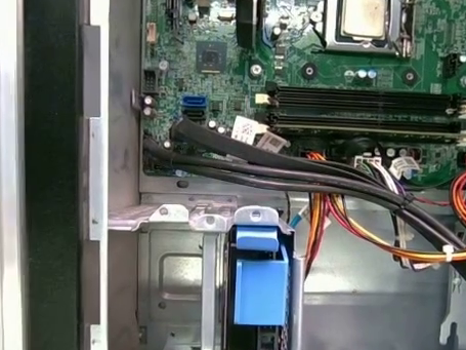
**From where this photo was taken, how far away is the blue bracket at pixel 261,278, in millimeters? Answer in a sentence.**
Looking through the camera, the blue bracket at pixel 261,278 is about 165 mm away.

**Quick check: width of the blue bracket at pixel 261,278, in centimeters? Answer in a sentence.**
The physical width of the blue bracket at pixel 261,278 comes out to 2.2 cm.

